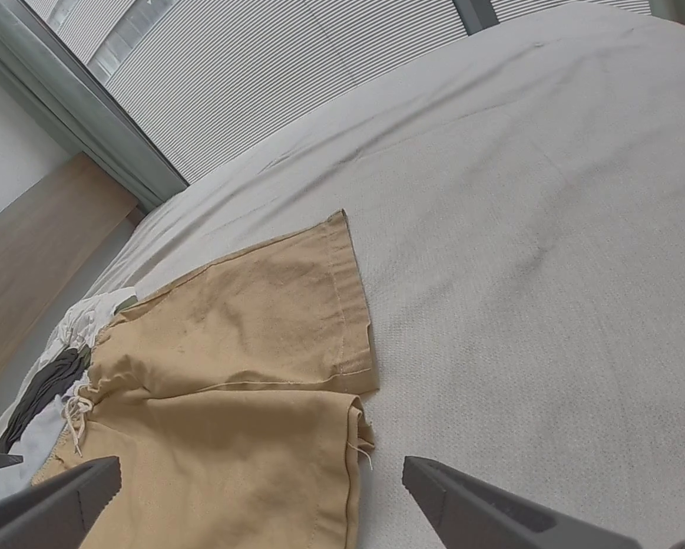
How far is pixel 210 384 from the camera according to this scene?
19.6cm

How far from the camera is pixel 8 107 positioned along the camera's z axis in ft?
2.560

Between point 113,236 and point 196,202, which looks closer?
point 196,202

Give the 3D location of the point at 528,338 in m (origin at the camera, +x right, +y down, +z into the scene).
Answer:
(0.106, 0.033, 0.164)

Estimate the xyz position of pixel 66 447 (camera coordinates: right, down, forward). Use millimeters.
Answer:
(-368, 238, 264)

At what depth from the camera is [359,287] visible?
256 millimetres

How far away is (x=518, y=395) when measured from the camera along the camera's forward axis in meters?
0.144

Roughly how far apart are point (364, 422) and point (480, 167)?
26.8 cm

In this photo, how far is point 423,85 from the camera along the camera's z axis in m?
0.591

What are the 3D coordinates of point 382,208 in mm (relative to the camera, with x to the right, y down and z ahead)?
(43, -70, 331)

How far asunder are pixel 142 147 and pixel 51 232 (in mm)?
539

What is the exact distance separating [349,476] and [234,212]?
531 millimetres

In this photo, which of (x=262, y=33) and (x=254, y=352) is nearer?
(x=254, y=352)

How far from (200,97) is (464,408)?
1380 millimetres

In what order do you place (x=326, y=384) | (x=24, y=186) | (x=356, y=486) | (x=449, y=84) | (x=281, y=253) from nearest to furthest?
(x=356, y=486) < (x=326, y=384) < (x=281, y=253) < (x=449, y=84) < (x=24, y=186)

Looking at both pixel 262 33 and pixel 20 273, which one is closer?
pixel 20 273

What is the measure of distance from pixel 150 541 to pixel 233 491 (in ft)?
0.313

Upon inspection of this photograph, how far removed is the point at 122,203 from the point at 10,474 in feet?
4.133

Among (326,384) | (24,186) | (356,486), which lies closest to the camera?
(356,486)

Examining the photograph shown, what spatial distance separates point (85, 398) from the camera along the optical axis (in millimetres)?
314

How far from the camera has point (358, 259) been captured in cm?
28.8

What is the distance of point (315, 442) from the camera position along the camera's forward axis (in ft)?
0.471

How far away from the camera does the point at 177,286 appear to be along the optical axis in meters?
0.433
